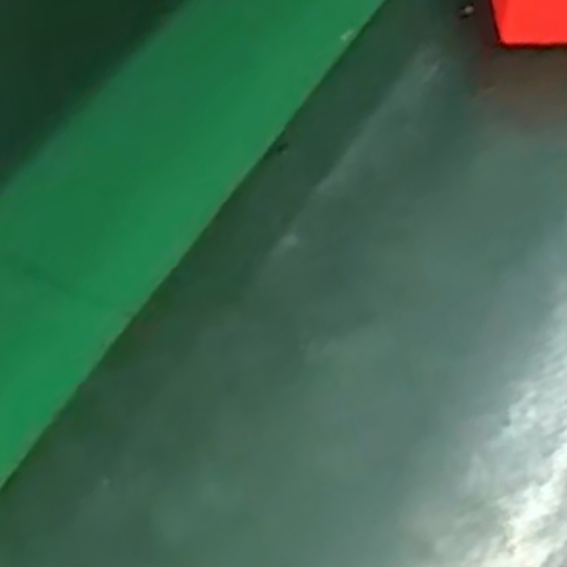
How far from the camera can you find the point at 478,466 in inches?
21.54

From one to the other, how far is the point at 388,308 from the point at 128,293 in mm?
134

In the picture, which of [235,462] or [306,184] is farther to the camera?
[306,184]

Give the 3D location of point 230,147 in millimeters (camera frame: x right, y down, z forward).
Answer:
(-30, -78, 673)

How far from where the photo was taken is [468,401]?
0.566 meters

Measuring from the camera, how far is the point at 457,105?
2.305 feet

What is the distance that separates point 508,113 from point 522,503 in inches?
10.35

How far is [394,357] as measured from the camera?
585 millimetres

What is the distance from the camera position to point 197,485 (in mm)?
543

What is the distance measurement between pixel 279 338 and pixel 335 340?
1.09 inches

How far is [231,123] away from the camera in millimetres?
687

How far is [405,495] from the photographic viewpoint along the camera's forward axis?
54.4 cm

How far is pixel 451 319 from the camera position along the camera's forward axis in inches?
23.45

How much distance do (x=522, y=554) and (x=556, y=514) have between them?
26 mm

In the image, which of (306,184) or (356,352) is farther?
(306,184)

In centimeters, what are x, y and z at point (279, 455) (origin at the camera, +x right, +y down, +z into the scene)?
(-0.1, 7.9, 55.3)

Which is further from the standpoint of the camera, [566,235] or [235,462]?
[566,235]

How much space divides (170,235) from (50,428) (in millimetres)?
129

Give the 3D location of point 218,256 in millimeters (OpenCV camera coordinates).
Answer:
(-34, -14, 620)

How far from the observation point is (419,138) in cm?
68.4

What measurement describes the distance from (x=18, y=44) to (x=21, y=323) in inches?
10.42
